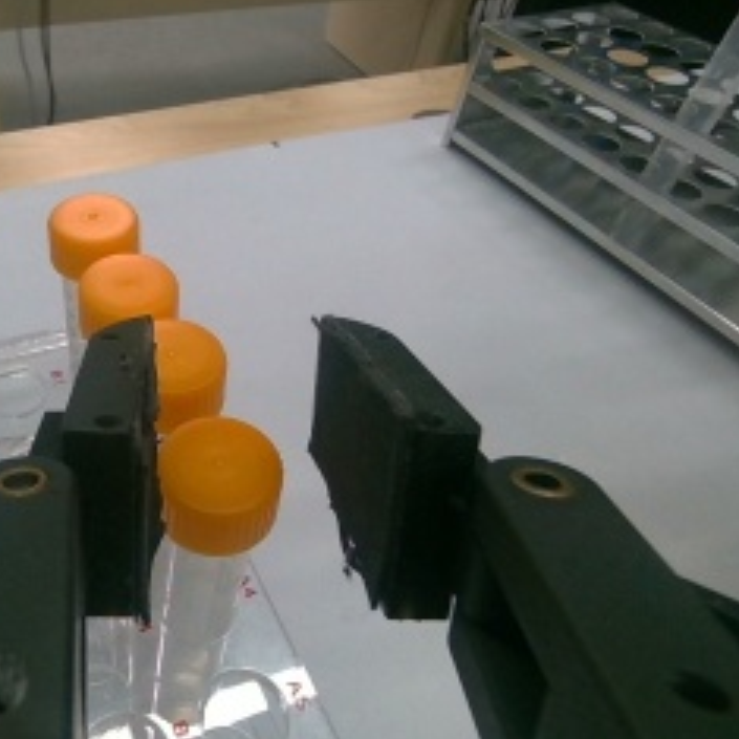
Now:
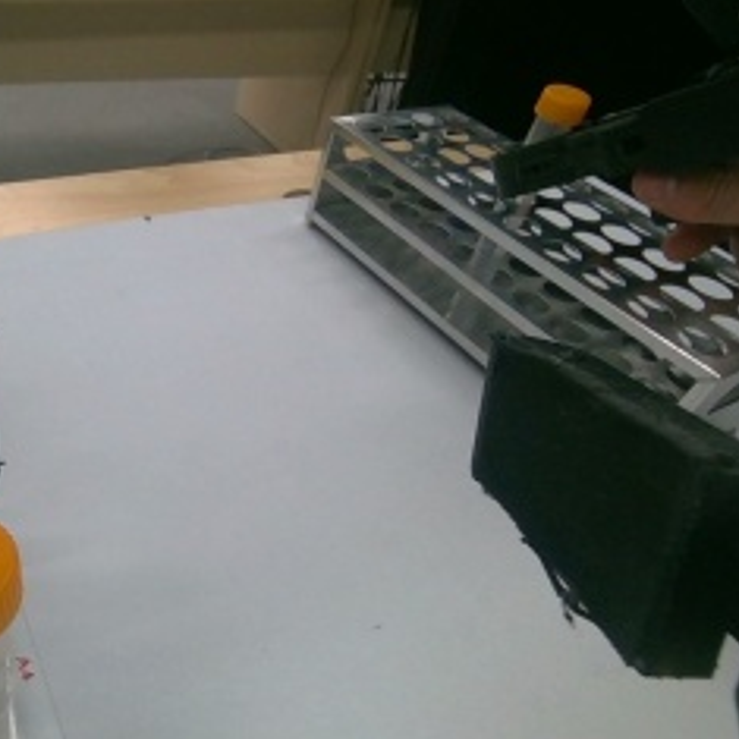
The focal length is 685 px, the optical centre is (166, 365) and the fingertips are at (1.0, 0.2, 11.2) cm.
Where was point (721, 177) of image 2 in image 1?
out of view
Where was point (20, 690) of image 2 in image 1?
[244, 605]
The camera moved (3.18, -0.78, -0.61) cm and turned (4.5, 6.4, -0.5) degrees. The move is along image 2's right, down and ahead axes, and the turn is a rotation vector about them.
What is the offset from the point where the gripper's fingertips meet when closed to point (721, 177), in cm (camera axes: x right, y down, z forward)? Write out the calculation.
In image 1: out of view, so can't triangulate
Estimated depth ≈ 26.0 cm
Right of the camera ≈ 21.3 cm
Down from the camera ≈ -7.2 cm
From the fingertips = (right, down, depth) - fingertips = (21.3, -7.2, 26.0) - (1.0, 0.2, 11.2) = (20.3, -7.4, 14.8) cm
Between the fingers? no
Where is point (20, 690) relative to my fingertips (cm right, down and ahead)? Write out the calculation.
In image 1: (244, 605)
Lens distortion: small
Corrected for the turn = (244, 605) rotated by (-4.5, -6.4, 0.5) degrees = (166, 666)
Shift in x = 166 - 20 = 146 px
Pixels from centre = 166 - 166 = 0 px
Depth = (focal length × move right - pixels from centre × move ahead) / shift = (685 × 3.18 - 0 × (-0.61)) / 146 = (2178.3 - 0) / 146 = 2178.3 / 146 = 14.9 cm
Right of the camera = (x - centre x) × depth / focal length = (20 - 166) × 14.9 / 685 = -3.2 cm
Down from the camera = (y - centre y) × depth / focal length = (690 - 365) × 14.9 / 685 = 7.1 cm
From the fingertips = (right, down, depth) - fingertips = (-3.2, 7.1, 14.9) - (1.0, 0.2, 11.2) = (-4.2, 6.9, 3.7) cm
Between the fingers? no
